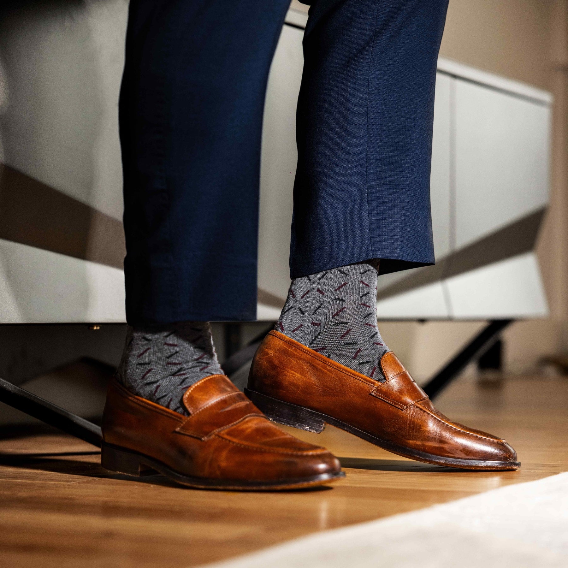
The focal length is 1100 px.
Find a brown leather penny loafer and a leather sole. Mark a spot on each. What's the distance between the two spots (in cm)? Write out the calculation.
Brown leather penny loafer: at (365, 406), depth ≈ 108.6 cm
Leather sole: at (320, 423), depth ≈ 111.5 cm
Gap in the image plane ≈ 4.8 cm
Depth gap = 111.5 - 108.6 = 2.9 cm
Total distance = sqrt(gap in the image plane^2 + depth gap^2) = sqrt(4.8^2 + 2.9^2) = 5.6 cm
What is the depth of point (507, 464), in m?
1.086
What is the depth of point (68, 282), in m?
1.274
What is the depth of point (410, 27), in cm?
112.5
